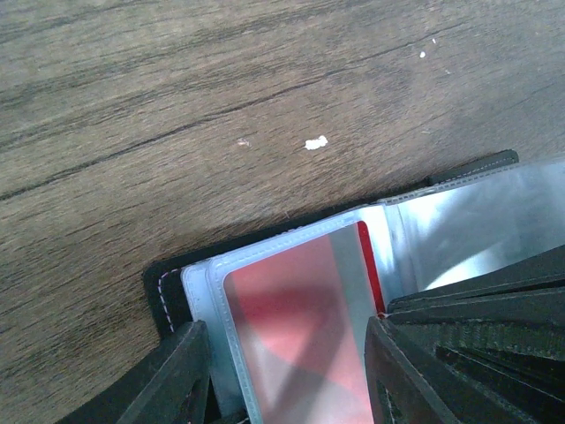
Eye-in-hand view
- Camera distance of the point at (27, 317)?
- 8.6 centimetres
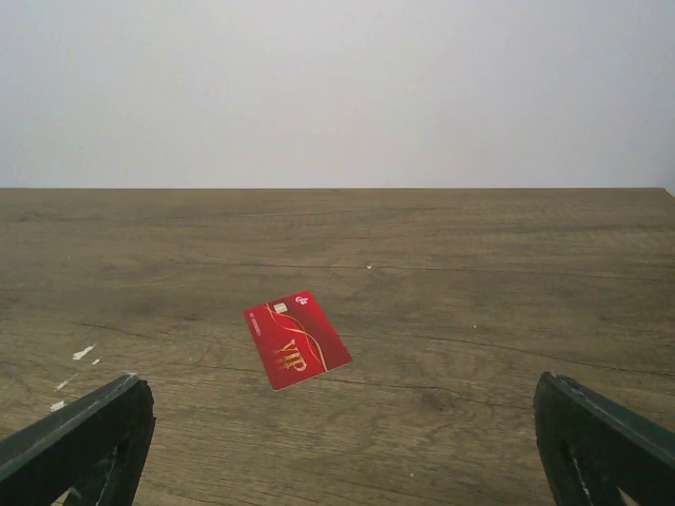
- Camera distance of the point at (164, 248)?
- 40.7 centimetres
